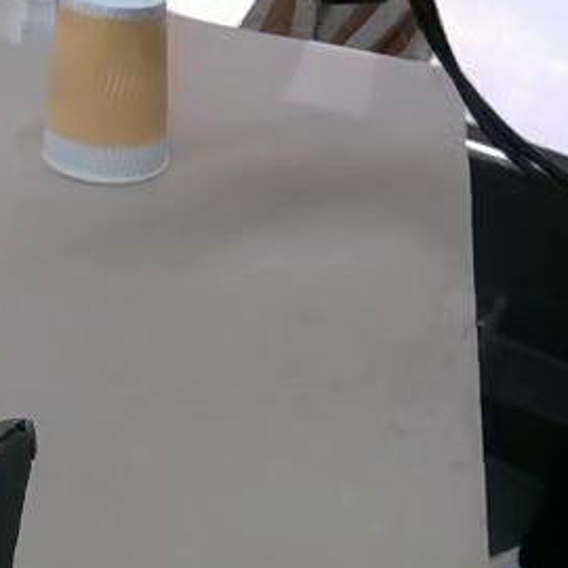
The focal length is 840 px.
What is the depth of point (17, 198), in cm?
40.6
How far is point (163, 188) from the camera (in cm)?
43.6
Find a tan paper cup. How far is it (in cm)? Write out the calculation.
Location: (108, 74)
Endpoints: (53, 80), (167, 80)
Size in pixels = 167 - 53 = 114 px
Actual size ≈ 5.7 cm
Depth = focal length · actual size / size in pixels = 840 · 5.7 / 114 = 42.0 cm
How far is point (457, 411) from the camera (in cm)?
32.8
